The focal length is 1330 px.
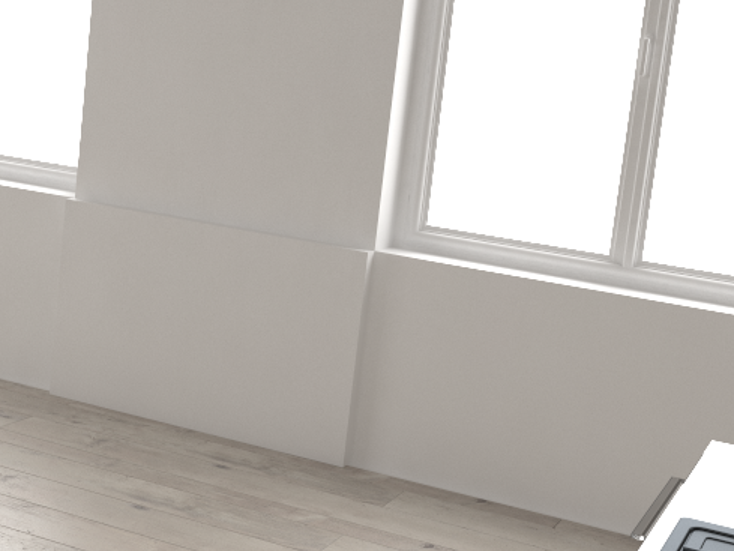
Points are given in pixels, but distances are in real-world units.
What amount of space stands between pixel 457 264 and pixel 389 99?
653 millimetres

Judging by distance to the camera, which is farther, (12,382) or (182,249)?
(12,382)

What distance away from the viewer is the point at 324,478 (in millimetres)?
4872

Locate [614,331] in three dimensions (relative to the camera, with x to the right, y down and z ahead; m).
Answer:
(0.85, 0.19, 4.63)

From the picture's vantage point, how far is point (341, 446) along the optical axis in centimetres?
501

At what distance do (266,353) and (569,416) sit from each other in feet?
3.86

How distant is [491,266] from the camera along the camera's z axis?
4.90 meters

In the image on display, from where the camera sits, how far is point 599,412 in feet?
15.4

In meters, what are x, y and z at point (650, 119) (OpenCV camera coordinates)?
(0.99, -0.55, 4.66)

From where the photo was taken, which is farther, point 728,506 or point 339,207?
point 339,207

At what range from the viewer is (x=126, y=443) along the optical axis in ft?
16.4

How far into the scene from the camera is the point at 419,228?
5048 mm

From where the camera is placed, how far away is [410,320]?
16.1 ft

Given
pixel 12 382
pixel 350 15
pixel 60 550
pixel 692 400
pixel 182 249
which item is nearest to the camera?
pixel 60 550

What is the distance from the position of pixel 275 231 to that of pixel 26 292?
1.22 m

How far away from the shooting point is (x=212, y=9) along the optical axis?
5093 millimetres

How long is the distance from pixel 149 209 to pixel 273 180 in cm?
57

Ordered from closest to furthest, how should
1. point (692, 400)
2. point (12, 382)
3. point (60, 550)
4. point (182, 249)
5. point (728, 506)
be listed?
point (728, 506)
point (60, 550)
point (692, 400)
point (182, 249)
point (12, 382)

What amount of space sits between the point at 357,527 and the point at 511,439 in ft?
2.38

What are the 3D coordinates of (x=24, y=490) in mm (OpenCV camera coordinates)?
(-1132, 709, 4375)

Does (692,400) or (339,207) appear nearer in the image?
(692,400)

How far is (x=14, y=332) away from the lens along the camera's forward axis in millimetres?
5629

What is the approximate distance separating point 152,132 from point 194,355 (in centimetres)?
90
